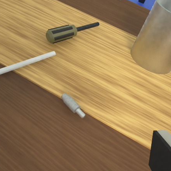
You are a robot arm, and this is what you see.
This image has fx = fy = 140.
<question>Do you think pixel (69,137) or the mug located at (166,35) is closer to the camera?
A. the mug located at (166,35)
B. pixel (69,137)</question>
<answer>B.</answer>
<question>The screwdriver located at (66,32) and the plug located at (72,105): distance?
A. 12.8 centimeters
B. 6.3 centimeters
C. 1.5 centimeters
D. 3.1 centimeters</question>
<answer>A.</answer>
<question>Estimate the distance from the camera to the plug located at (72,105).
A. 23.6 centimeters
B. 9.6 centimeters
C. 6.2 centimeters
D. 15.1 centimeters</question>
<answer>D.</answer>
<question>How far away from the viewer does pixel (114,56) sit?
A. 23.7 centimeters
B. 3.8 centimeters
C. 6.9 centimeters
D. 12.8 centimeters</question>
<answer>A.</answer>
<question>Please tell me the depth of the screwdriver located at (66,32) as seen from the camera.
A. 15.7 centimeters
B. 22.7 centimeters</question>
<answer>B.</answer>
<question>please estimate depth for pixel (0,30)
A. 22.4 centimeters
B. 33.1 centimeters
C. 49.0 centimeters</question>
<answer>A.</answer>
